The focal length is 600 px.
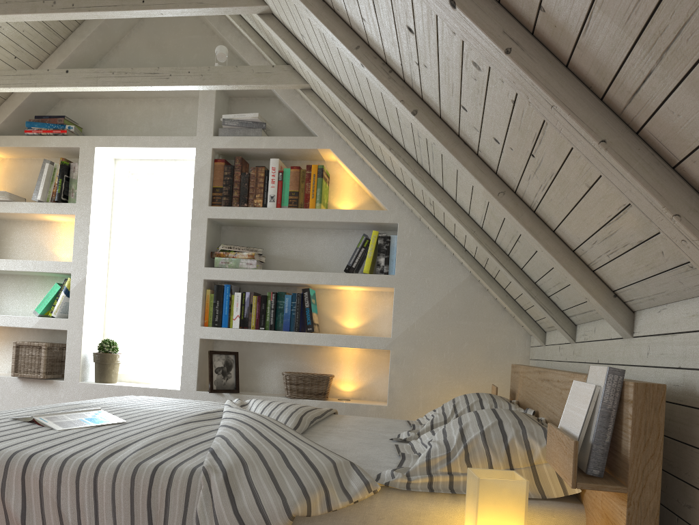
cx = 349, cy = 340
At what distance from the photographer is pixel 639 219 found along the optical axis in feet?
3.05

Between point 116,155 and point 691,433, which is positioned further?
point 116,155

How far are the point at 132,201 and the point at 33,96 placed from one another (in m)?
0.79

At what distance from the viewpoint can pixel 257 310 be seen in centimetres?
324

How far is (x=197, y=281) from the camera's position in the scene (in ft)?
10.7

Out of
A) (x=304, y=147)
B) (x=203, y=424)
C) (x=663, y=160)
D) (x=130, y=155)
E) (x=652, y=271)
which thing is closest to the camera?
(x=663, y=160)

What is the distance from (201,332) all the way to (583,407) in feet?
8.25

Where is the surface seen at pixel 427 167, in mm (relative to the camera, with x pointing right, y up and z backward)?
(251, 554, -1926)

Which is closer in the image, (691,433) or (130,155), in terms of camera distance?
(691,433)

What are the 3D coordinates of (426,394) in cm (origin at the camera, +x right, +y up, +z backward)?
(39, -27, -304)

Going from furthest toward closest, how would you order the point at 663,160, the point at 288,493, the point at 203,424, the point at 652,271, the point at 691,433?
the point at 203,424 → the point at 288,493 → the point at 652,271 → the point at 691,433 → the point at 663,160

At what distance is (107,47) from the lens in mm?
3562

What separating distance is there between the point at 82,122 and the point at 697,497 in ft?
12.4

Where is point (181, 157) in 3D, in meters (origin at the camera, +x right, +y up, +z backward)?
(-0.97, 1.06, -3.47)

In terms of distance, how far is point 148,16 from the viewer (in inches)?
84.7

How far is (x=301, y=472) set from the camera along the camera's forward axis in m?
1.25

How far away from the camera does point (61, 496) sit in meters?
1.31

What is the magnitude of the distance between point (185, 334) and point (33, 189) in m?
1.42

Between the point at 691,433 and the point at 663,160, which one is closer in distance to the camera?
the point at 663,160

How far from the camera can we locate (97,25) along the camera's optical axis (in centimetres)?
340

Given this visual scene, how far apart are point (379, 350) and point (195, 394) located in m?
1.03

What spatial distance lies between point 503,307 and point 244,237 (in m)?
1.50

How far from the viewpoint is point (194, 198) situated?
3.27 m
